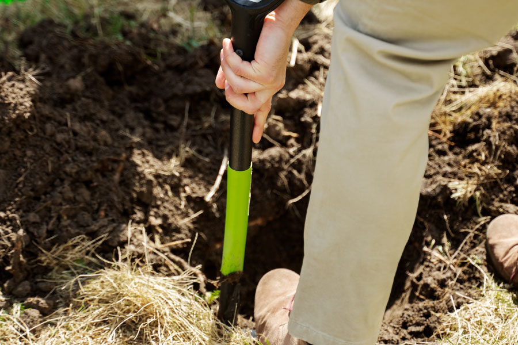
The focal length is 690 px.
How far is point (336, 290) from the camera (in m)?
0.801
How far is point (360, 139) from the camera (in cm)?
75.6
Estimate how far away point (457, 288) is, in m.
1.044
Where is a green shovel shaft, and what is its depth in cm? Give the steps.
Location: (236, 219)
Opposite edges: (231, 272), (239, 171)
Size in pixels = sqrt((239 - 231)**2 + (272 - 171)**2) = 101 px
Actual size ~ 14.5 cm
Distance from the camera = focal length * actual size / size in pixels = 690 * 14.5 / 101 = 99.1 cm
